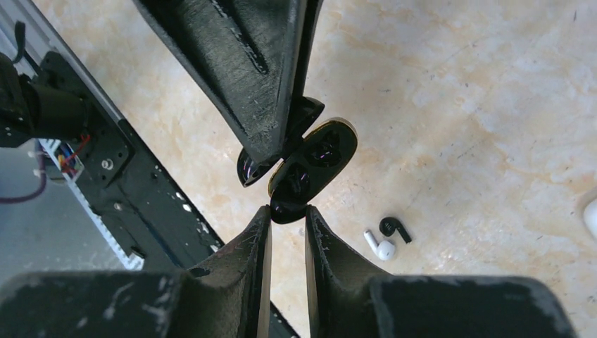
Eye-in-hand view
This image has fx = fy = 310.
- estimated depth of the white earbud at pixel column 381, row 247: 27.1 centimeters
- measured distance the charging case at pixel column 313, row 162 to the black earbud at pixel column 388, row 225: 15.3 centimeters
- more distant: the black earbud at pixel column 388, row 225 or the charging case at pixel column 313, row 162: the black earbud
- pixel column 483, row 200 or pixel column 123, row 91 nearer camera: pixel column 483, row 200
